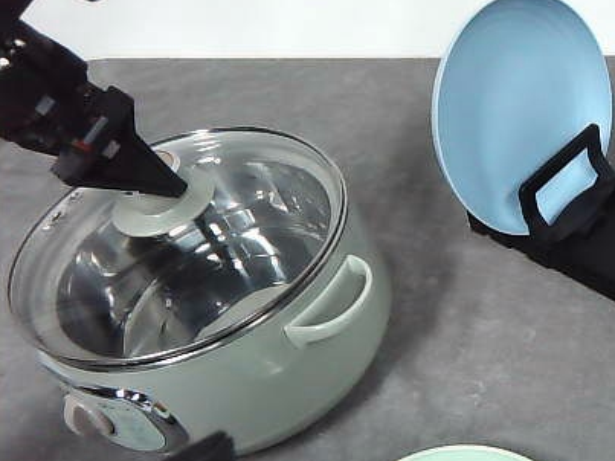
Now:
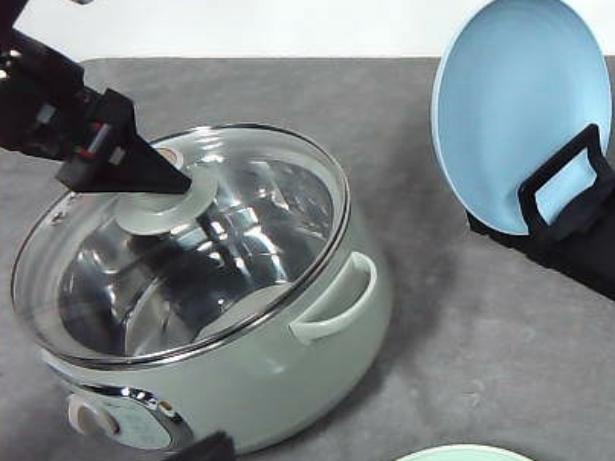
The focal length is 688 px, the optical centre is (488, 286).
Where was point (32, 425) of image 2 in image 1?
[32, 426]
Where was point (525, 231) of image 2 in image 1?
[526, 231]
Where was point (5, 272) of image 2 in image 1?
[5, 273]
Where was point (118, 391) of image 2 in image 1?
[113, 393]
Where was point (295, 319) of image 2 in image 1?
[290, 322]
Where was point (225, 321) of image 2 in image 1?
[223, 321]
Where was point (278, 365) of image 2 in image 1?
[276, 366]
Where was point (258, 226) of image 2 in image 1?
[256, 228]
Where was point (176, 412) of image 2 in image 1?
[170, 414]
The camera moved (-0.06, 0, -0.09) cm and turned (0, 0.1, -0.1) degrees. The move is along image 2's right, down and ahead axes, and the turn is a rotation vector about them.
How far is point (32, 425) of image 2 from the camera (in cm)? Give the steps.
Match in image 1: (32, 426)
Lens distortion: small
Corrected for the turn = (32, 426) rotated by (0, -0.1, 0.1) degrees = (30, 425)
Disparity in x = 30 - 32 = -2 px, too small to triangulate
Depth by eye ≈ 58.3 cm
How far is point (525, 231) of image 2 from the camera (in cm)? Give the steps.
Match in image 1: (526, 231)
Lens distortion: small
Corrected for the turn = (526, 231) rotated by (0, -0.1, 0.1) degrees = (525, 231)
Disparity in x = 525 - 525 = 0 px, too small to triangulate
Depth by eye ≈ 60.4 cm
